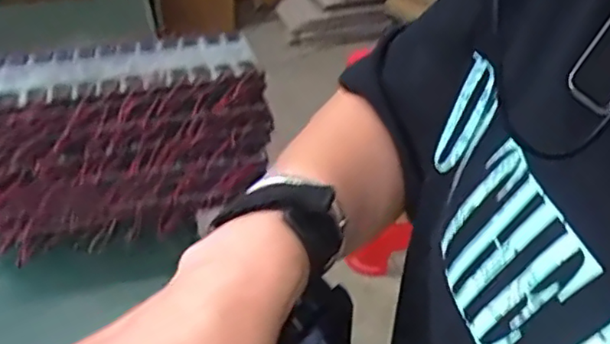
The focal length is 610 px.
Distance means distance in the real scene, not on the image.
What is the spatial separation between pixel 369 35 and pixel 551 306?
2.562 meters

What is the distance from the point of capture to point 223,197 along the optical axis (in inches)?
17.64

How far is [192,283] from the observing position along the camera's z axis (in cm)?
24.1

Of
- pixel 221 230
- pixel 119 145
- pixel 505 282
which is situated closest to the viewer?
pixel 505 282

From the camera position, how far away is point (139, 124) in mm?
419

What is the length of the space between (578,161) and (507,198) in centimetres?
3.2

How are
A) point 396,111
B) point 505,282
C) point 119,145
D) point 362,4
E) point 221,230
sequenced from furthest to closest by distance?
1. point 362,4
2. point 119,145
3. point 396,111
4. point 221,230
5. point 505,282

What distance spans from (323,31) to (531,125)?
2368mm

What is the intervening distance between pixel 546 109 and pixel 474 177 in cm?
4.5

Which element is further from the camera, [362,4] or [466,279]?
[362,4]

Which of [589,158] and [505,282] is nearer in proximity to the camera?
[589,158]

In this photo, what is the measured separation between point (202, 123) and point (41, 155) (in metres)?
0.108

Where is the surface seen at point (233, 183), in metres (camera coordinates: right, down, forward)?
(-0.052, 0.008, 0.448)

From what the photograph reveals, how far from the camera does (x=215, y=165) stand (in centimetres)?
44.4

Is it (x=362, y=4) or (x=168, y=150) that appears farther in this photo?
(x=362, y=4)

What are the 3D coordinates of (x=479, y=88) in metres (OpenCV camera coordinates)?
(0.079, -0.038, 0.277)

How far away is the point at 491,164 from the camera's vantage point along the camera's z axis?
0.816ft

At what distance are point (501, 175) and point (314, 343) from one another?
108mm

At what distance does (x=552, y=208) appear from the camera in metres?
0.218

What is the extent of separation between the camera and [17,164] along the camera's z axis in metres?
0.401

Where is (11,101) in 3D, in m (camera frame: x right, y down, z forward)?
(-0.194, -0.047, 0.406)

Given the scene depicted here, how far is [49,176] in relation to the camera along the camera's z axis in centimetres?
41.2

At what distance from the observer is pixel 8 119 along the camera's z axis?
400 mm
